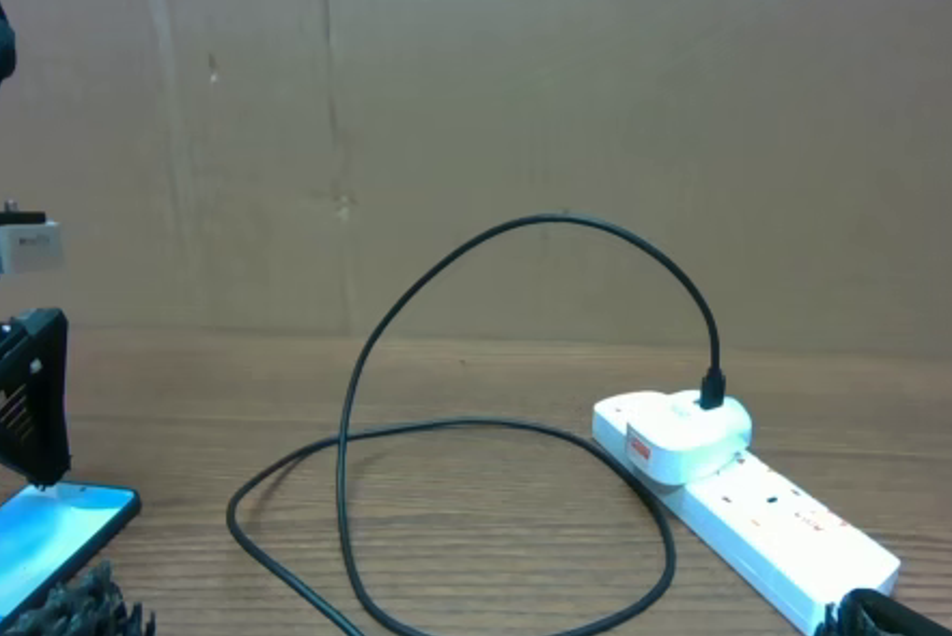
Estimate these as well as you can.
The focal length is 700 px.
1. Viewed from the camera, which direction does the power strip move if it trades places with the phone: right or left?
left
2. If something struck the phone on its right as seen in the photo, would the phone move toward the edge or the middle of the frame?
the edge
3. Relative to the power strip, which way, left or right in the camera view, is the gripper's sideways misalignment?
left
